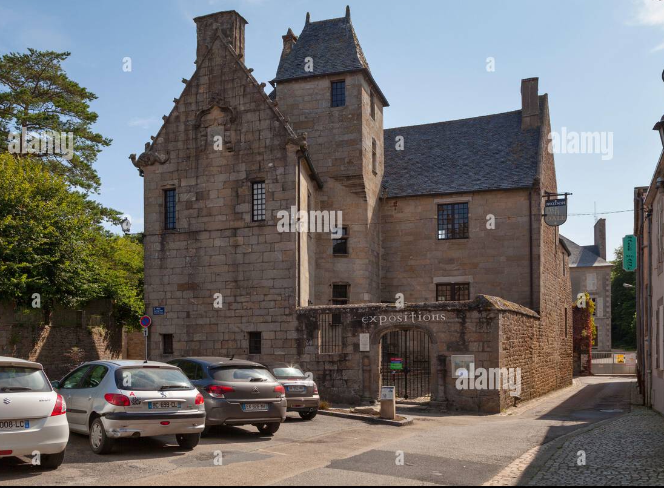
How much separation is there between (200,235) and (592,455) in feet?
57.0

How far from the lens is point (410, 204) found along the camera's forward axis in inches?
1159

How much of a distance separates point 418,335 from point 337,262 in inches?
207

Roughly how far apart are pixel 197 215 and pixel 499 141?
14.3 m

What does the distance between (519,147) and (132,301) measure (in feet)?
70.3

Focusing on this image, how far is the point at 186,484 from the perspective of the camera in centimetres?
834

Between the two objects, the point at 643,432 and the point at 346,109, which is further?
the point at 346,109

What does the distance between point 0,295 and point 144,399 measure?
19341 mm

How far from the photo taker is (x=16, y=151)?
34.4m

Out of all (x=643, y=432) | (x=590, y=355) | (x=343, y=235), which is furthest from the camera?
(x=590, y=355)

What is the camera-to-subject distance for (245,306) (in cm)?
2420

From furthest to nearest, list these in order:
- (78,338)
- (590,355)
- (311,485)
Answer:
(590,355)
(78,338)
(311,485)

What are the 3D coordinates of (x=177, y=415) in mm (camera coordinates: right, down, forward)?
(-2492, 2765, 10677)

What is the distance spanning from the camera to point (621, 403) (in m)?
23.6

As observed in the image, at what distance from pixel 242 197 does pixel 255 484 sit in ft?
56.5

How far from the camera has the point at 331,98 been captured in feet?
92.7

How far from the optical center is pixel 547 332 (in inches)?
1140

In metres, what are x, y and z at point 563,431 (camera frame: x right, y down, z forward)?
(5.16, 4.18, 15.06)

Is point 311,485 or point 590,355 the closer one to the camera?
point 311,485

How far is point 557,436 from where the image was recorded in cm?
1417

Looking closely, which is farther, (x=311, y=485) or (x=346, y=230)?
(x=346, y=230)

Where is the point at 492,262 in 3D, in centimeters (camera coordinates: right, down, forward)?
(669, 77, 2811)

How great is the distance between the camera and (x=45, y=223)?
92.9ft
